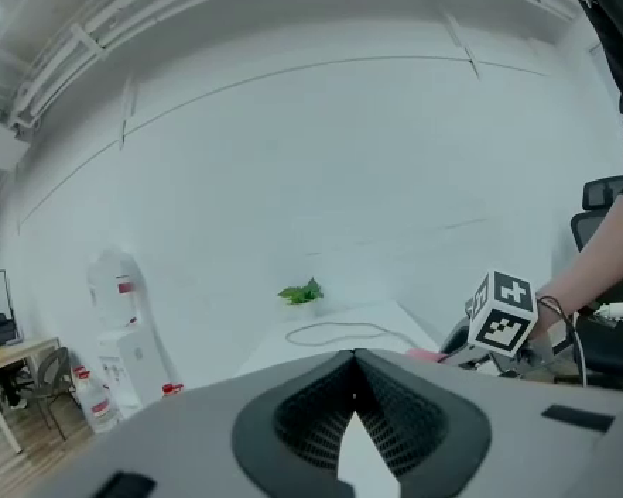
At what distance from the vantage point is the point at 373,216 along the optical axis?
1.03m

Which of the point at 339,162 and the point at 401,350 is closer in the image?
the point at 401,350

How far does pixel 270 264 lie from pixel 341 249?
371 mm

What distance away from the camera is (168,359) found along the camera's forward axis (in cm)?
121.8

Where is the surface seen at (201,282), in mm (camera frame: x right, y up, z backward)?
(-625, -188, -1165)

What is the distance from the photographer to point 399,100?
3.278ft

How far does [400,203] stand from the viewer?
1.01 meters

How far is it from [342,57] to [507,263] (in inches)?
63.20

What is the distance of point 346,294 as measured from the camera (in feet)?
3.45

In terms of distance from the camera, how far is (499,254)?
92.6 cm

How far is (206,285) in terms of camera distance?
115.9 centimetres

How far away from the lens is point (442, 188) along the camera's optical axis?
973 mm

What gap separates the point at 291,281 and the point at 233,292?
331 mm

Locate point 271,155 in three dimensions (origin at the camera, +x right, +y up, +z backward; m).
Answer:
(-0.220, 0.497, -1.100)

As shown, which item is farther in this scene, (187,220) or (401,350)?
(187,220)

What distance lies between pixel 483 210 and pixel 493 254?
0.26m

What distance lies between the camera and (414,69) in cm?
98.1

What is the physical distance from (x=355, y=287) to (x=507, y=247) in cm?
93.3

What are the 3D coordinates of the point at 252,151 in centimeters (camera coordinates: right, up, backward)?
(-33.5, 53.0, -111.6)

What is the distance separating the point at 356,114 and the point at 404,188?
1.601 ft

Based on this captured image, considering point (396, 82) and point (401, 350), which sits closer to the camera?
point (401, 350)
